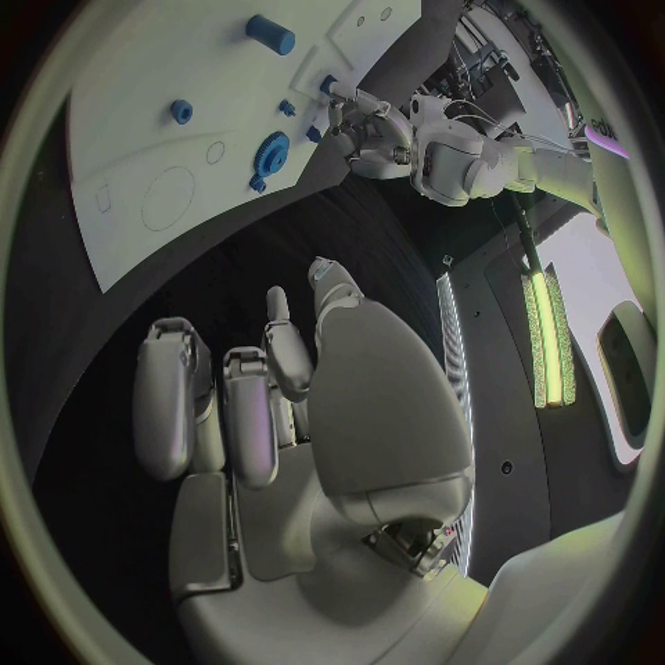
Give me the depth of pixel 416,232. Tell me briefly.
Roughly 2.2 metres.
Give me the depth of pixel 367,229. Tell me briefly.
Roughly 1.6 metres.
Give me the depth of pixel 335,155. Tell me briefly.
Roughly 0.5 metres.
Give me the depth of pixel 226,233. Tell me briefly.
Roughly 0.3 metres.
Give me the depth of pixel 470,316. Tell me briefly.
Roughly 1.7 metres.
